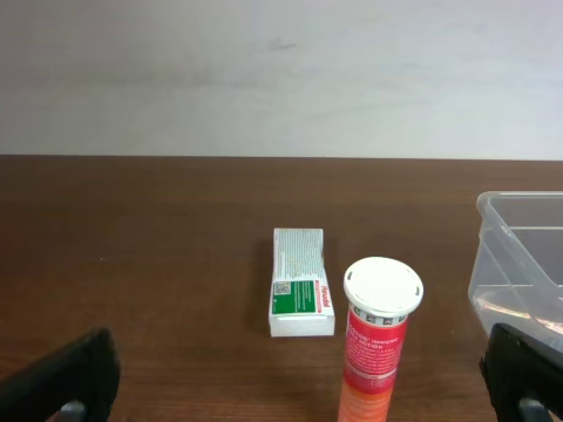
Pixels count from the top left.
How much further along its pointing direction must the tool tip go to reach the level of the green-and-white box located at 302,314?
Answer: 0.158 m.
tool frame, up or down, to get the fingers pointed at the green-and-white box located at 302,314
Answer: Down.
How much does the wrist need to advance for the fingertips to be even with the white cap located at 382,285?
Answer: 0.061 m.
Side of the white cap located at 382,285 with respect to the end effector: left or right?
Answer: Right.
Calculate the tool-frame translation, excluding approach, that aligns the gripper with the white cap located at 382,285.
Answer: Right: 0.034 m, down: 0.027 m.
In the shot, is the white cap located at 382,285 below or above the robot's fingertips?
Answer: Above.
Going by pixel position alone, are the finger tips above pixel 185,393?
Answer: Yes.
